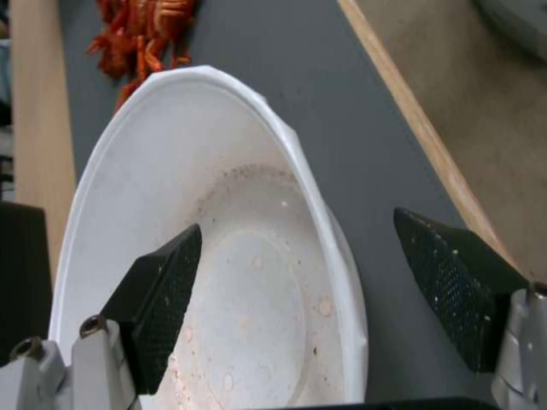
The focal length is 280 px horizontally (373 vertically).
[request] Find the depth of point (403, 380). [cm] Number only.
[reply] 17.1
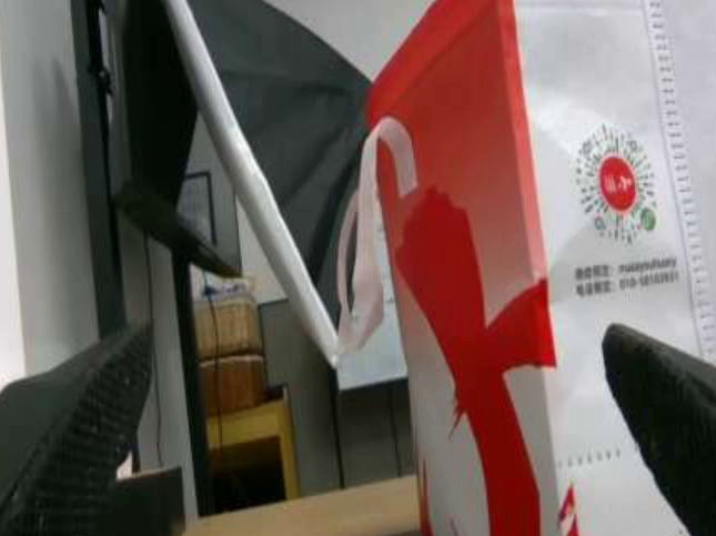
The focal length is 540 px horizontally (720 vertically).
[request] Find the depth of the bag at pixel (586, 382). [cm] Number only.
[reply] 28.1
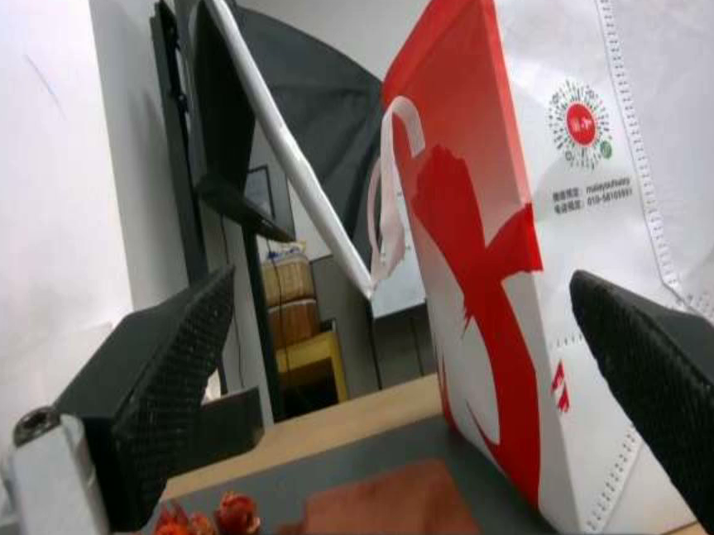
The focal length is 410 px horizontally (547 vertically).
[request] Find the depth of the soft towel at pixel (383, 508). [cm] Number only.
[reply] 33.5
